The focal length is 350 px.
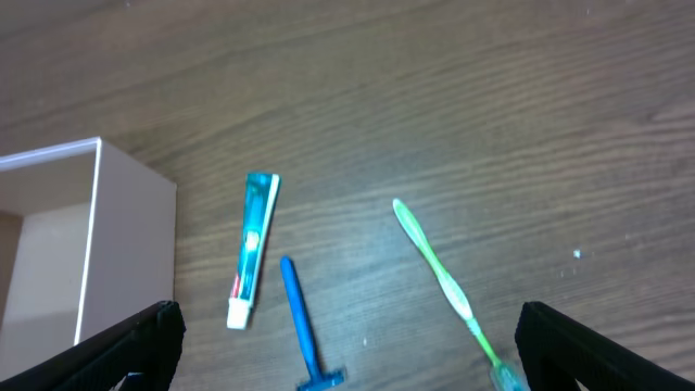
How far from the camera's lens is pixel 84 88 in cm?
45.0

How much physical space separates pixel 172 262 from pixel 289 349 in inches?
5.57

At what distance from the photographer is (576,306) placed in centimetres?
28.2

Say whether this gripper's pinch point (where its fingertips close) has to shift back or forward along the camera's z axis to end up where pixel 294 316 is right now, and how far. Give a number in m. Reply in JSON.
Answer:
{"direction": "forward", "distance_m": 0.205}

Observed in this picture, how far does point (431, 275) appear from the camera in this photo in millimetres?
307

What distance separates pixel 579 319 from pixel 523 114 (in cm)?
19.2

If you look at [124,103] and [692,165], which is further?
[124,103]

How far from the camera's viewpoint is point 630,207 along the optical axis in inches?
11.88

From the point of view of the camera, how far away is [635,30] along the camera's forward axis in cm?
36.1

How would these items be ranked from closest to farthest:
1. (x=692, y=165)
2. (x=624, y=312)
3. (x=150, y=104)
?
(x=624, y=312) < (x=692, y=165) < (x=150, y=104)

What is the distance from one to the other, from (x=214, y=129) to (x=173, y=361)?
1.120 ft

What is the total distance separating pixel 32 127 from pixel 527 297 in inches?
23.23

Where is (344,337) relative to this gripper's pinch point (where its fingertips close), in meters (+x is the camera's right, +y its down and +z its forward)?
(0.001, 0.088, 0.206)

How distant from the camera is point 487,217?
1.042 feet

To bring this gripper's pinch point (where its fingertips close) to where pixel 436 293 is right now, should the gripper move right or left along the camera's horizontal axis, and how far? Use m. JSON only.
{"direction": "right", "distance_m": 0.079}

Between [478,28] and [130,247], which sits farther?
[478,28]

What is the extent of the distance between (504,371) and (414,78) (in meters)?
0.287

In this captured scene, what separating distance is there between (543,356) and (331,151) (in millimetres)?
300

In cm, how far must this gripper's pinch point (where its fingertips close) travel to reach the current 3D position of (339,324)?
22.4

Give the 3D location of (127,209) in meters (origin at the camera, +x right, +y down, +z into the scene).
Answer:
(-0.181, 0.013, 0.292)

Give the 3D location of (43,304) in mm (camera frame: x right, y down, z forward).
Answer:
(-302, 111, 351)

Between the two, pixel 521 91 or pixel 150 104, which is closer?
pixel 521 91

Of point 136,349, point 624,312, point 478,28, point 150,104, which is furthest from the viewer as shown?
point 150,104

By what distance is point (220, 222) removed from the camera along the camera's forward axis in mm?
355

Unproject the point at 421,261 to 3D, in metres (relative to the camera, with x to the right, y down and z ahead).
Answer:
(0.069, 0.060, 0.313)

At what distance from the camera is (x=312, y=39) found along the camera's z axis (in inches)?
16.60

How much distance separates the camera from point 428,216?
12.84 inches
